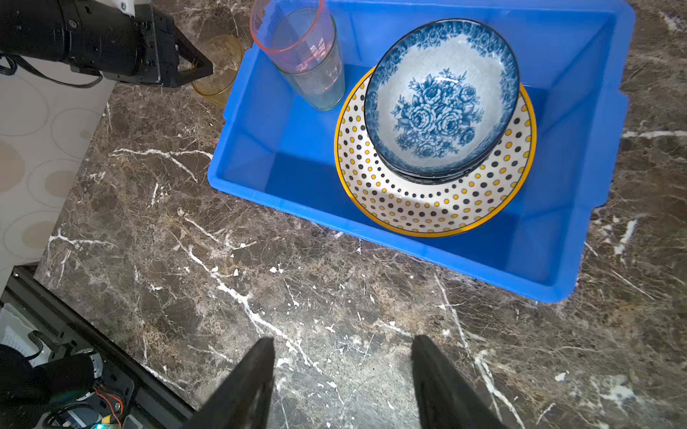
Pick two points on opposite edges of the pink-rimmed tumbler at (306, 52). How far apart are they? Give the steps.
Real size ≈ 8.0 cm
Endpoints: (269, 59), (340, 46)
Apparent size = √((340 − 269)² + (59 − 46)²) = 72 px
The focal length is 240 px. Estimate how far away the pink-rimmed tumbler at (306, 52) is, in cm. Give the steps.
Depth = focal length × real size / apparent size = 240 × 8.0 / 72 = 26.7 cm
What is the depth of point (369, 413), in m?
0.289
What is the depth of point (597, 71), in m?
0.204
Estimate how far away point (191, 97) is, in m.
0.445
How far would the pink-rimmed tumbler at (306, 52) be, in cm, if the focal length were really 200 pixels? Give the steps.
Depth = focal length × real size / apparent size = 200 × 8.0 / 72 = 22.2 cm
